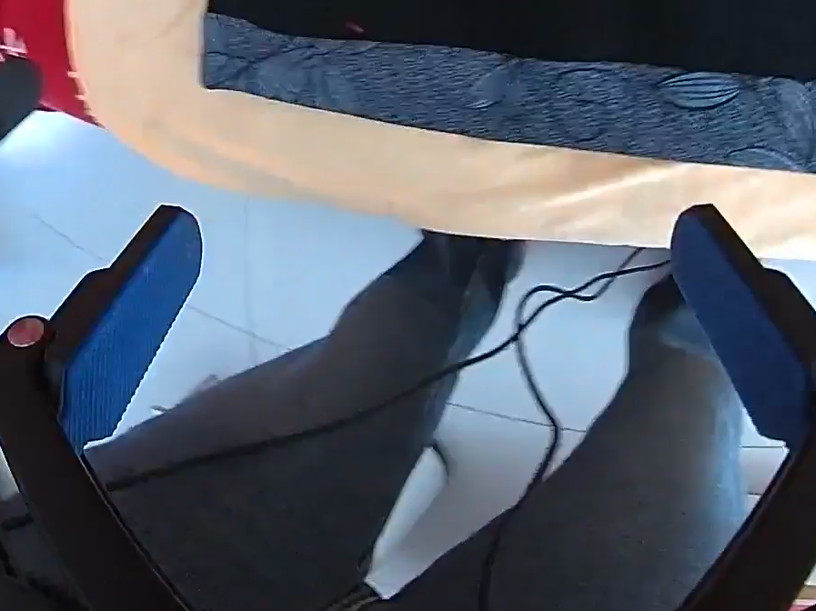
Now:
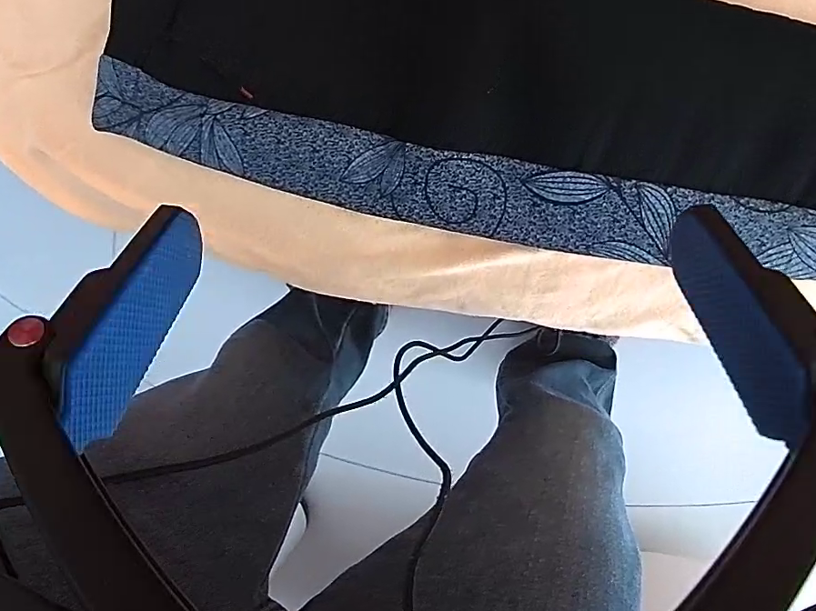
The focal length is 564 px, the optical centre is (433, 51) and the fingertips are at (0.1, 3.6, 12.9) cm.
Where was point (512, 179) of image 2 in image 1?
[642, 86]
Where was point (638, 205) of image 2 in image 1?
[777, 105]
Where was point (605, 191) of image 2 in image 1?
[740, 91]
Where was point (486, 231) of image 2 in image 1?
[618, 147]
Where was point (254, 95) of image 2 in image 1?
[364, 29]
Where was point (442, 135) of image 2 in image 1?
[561, 49]
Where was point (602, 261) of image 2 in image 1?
[743, 171]
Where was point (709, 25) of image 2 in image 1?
out of view
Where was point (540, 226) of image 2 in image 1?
[675, 136]
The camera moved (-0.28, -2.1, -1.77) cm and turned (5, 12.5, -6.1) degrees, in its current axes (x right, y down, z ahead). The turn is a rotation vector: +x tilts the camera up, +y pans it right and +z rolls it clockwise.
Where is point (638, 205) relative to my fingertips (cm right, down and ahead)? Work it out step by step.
Match in image 1: (777, 105)
Lens distortion: too large to triangulate
Estimated depth ≈ 30.6 cm
Right of the camera ≈ 12.0 cm
Down from the camera ≈ 9.0 cm
Offset = (right, down, depth) − fingertips = (12.0, 9.0, 30.6) − (0.1, 3.6, 12.9) = (11.9, 5.4, 17.7) cm
Between the fingers? no
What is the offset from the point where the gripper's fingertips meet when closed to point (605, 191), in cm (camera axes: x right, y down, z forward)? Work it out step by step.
Match in image 1: (740, 91)
Lens distortion: significant, but it mostly cancels in the depth
Without the rotation = (740, 91) rotated by (-5, -12.5, 6.1) degrees = (590, 159)
Disparity in y = 159 − 191 = -32 px
Pixels from centre = 159 − 51 = 108 px
Depth = (focal length × move down − pixels from centre × move ahead) / disparity = (564 × (-2.1) − 108 × (-1.77)) / (-32) = (-1184.4 − (-191.16)) / (-32) = -993.24 / (-32) = 31.0 cm
Right of the camera ≈ 10.0 cm
Down from the camera ≈ 8.1 cm
Offset = (right, down, depth) − fingertips = (10.0, 8.1, 31.0) − (0.1, 3.6, 12.9) = (9.9, 4.5, 18.1) cm
Between the fingers? no
